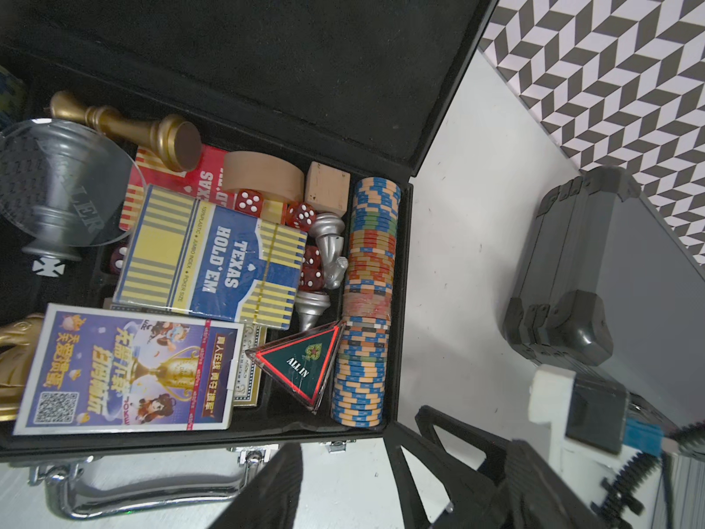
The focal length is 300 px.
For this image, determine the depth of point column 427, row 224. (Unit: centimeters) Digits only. 32.2
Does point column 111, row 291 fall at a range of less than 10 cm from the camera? No
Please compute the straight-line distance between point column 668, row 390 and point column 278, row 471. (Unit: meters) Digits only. 0.424
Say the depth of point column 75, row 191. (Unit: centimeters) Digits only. 18.8
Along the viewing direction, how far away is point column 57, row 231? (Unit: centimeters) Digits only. 18.2
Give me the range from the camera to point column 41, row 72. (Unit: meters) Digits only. 0.201
